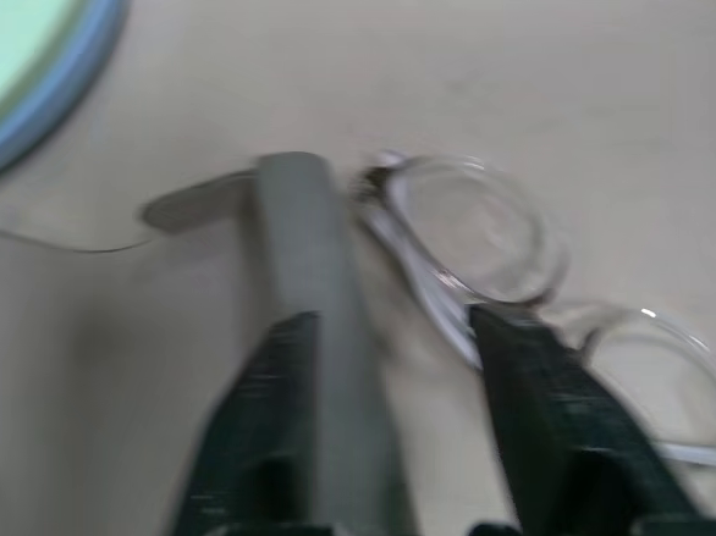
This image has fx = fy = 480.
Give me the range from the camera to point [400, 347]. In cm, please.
~14cm
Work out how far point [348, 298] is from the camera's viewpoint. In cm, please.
~13cm
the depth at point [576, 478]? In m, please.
~0.06m
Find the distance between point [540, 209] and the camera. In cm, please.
~14cm
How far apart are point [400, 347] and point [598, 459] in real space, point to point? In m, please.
~0.08m
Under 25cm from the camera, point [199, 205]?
Yes
